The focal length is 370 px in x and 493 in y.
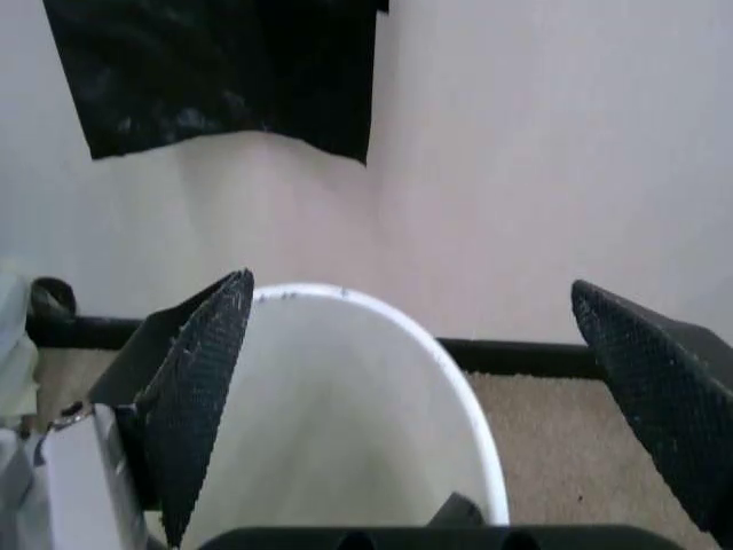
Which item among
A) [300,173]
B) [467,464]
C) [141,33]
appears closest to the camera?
[467,464]

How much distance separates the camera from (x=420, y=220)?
1.664 feet

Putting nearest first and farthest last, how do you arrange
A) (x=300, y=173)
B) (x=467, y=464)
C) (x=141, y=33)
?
1. (x=467, y=464)
2. (x=141, y=33)
3. (x=300, y=173)

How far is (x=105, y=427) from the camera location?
0.061 meters

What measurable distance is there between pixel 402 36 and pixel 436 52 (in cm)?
4.1

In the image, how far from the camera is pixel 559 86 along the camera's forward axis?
1.387 feet

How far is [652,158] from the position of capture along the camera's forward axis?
0.453 meters

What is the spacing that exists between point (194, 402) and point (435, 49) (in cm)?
41.3

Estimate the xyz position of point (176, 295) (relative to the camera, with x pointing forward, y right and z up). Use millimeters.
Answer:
(587, -294, -22)

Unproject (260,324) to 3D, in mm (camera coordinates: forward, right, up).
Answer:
(309, -84, -30)

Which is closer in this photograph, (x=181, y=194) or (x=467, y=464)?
(x=467, y=464)

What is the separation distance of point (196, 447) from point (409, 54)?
0.410 metres

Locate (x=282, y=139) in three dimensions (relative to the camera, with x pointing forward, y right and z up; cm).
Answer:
(46.6, -10.0, 12.9)

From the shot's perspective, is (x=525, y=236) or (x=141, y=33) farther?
(x=525, y=236)

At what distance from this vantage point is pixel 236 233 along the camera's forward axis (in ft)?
1.741

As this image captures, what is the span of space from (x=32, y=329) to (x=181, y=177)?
365 millimetres

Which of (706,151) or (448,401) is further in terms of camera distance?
(706,151)

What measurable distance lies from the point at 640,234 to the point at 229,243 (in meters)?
0.571

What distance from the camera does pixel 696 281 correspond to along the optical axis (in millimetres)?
527

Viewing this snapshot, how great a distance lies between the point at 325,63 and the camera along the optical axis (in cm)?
37.7

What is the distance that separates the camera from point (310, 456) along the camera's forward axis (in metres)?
0.363

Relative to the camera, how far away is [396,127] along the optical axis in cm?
45.3

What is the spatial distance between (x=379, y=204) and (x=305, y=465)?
263 millimetres
